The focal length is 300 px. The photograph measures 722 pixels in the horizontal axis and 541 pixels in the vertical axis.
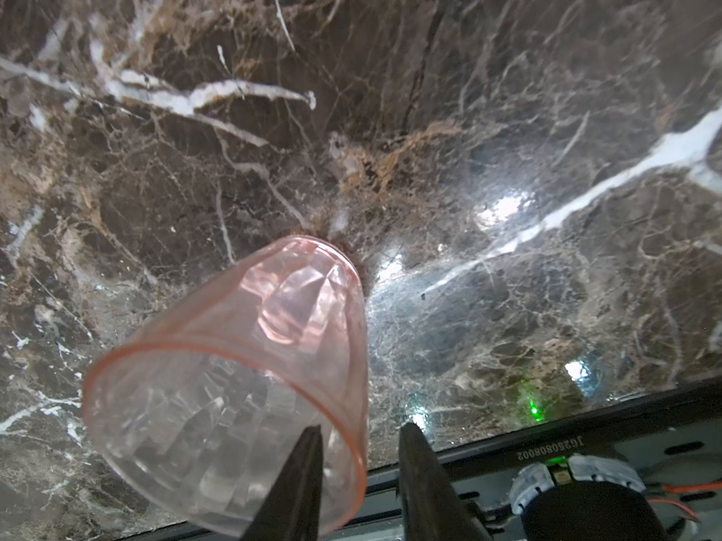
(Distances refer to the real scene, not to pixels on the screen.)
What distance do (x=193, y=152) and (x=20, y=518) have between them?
0.438m

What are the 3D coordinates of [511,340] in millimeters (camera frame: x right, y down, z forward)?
(71, 31, 143)

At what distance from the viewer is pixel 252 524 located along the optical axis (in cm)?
6.1

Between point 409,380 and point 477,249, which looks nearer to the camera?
point 477,249

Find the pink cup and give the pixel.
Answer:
(234, 375)

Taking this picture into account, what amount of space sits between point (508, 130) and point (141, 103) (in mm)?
138

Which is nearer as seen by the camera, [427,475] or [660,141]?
[427,475]

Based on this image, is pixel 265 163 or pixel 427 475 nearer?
pixel 427 475

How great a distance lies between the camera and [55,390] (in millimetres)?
207

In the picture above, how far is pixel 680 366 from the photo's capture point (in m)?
0.138

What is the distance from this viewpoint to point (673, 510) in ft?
0.530

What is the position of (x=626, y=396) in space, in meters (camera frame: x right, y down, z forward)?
(0.132, 0.059, 0.150)

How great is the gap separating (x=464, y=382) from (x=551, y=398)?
0.147 feet

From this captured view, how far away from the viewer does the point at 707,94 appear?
9.4 centimetres

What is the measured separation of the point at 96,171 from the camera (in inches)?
5.21

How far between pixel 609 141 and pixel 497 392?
116 millimetres

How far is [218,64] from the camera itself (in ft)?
0.353

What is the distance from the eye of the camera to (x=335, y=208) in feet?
0.412
